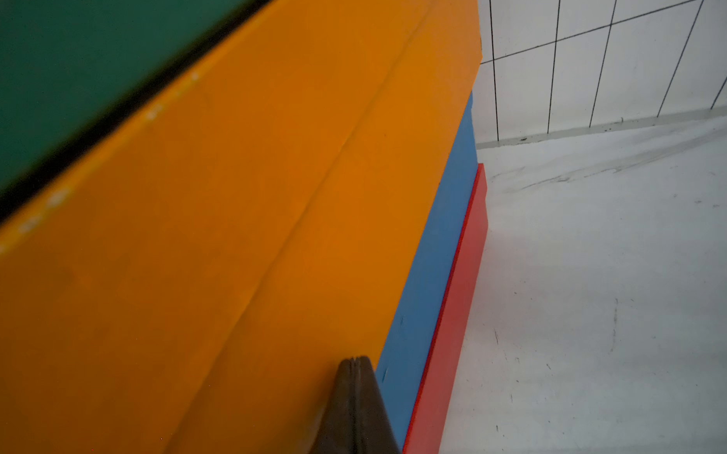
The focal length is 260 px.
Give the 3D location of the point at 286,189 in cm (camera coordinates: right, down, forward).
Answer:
(-2.0, -0.9, 6.5)

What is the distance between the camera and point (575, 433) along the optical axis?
25.0 centimetres

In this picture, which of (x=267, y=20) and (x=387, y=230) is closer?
(x=267, y=20)

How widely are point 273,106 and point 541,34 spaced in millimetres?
479

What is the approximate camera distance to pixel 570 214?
1.227ft

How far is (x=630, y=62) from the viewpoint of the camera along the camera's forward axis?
371 millimetres

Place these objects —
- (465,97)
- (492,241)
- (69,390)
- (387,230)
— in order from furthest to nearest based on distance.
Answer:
(492,241)
(465,97)
(387,230)
(69,390)

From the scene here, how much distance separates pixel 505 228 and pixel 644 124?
10.30 inches

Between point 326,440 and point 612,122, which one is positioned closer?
point 326,440

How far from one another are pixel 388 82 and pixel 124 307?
3.87 inches

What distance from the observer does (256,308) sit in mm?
63

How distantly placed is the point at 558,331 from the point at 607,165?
0.259m

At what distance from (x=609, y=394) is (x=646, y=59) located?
1.329 ft

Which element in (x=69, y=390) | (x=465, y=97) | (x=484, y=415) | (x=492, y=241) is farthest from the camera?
(x=492, y=241)

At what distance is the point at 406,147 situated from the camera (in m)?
0.116

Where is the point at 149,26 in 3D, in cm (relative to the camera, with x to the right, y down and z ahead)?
(-4.0, -3.5, 4.7)

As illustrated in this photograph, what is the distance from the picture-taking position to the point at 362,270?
0.320 feet

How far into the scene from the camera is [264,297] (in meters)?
0.065

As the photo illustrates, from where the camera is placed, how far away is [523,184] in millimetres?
435

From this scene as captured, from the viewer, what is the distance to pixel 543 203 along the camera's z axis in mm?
400

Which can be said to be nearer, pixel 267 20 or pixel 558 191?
pixel 267 20

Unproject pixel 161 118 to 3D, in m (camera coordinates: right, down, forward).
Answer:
(-0.036, -0.018, 0.045)

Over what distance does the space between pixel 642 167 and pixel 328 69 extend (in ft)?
1.639
